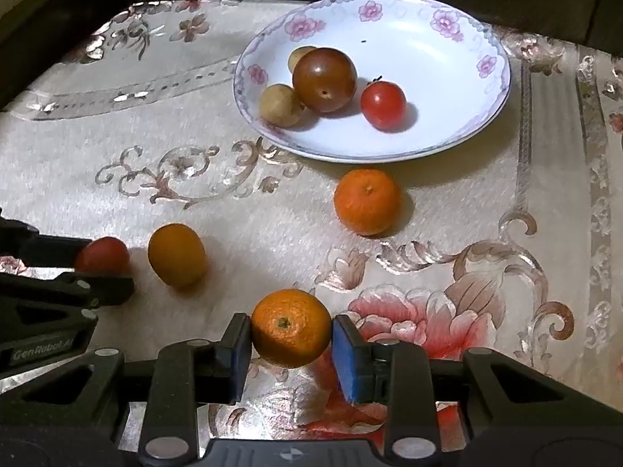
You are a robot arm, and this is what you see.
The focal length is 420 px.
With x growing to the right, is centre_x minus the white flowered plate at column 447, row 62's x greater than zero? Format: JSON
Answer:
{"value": "no"}
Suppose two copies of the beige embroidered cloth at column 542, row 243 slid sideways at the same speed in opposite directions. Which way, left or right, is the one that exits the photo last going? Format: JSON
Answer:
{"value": "left"}
